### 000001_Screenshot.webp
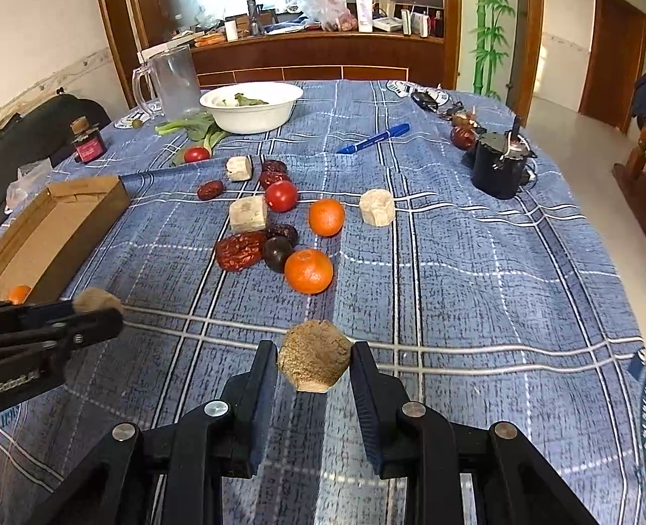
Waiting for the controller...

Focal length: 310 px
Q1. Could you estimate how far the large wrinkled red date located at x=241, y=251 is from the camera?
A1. 23.4 centimetres

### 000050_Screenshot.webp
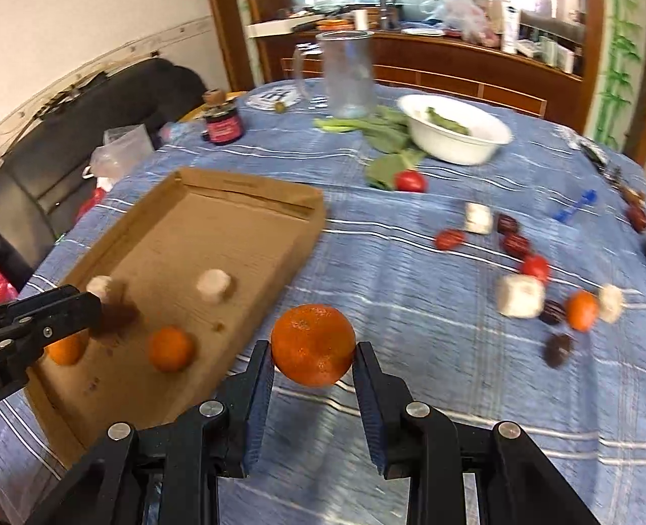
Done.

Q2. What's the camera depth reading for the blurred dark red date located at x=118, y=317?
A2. 24.2 centimetres

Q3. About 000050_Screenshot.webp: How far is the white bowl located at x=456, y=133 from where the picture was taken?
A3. 30.3 centimetres

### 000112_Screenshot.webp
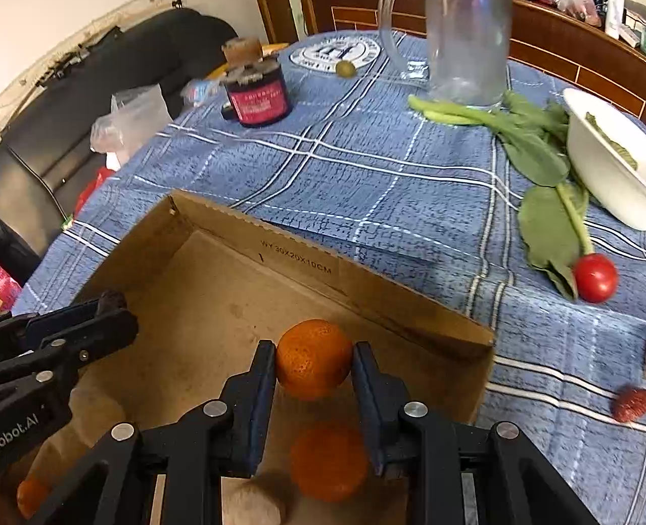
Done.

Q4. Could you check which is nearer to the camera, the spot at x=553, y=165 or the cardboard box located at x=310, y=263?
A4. the cardboard box located at x=310, y=263

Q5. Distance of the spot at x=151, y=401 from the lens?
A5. 14.3 centimetres

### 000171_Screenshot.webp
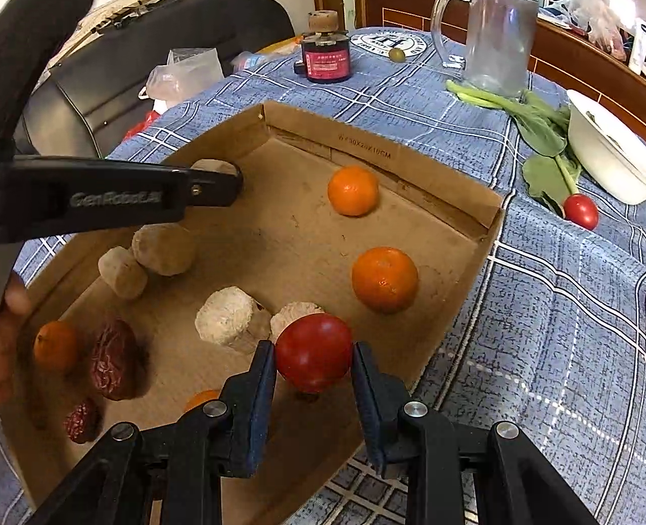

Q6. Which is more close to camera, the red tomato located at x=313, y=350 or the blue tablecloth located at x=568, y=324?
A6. the red tomato

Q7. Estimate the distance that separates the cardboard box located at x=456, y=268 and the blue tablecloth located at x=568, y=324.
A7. 8.4 centimetres

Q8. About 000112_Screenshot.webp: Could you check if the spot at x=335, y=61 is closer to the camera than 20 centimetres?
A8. no

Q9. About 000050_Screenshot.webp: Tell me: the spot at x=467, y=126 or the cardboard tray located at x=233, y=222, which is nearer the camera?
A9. the cardboard tray located at x=233, y=222

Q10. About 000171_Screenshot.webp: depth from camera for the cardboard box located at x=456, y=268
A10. 17.2 centimetres

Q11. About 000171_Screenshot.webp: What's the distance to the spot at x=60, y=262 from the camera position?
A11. 16.0 centimetres

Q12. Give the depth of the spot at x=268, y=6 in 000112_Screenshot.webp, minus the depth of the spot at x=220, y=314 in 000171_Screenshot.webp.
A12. 81.0 centimetres

